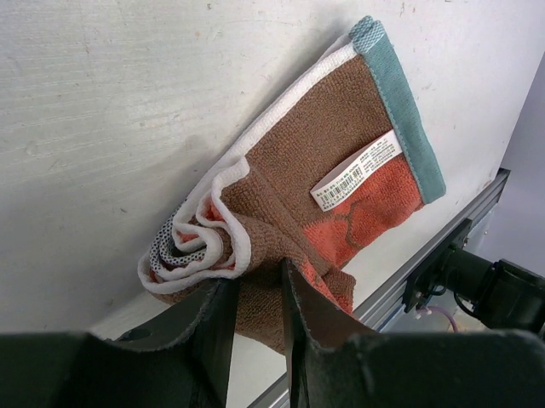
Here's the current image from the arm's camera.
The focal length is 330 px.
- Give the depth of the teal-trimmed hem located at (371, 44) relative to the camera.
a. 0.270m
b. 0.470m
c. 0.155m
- c
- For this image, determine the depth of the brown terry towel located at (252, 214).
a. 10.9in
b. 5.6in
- b
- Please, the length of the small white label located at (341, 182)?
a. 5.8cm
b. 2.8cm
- a
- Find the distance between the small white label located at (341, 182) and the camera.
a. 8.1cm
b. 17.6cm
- b
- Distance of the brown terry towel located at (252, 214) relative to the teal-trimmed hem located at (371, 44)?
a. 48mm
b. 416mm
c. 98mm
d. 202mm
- c
